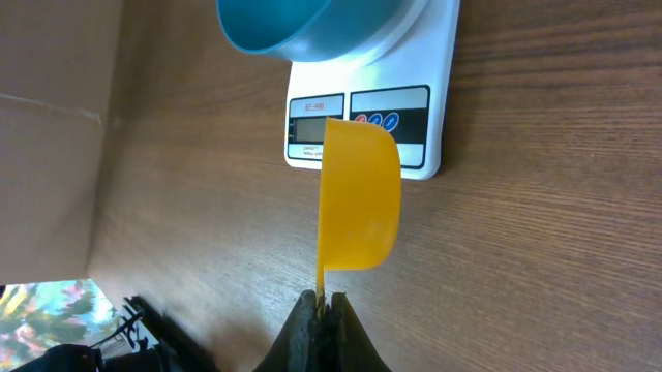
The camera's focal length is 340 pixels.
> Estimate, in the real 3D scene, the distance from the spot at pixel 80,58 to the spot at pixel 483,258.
95.5 centimeters
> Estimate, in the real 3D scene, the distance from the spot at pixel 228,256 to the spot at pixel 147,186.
30.0 centimeters
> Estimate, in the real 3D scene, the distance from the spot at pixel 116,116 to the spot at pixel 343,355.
90.5 centimeters
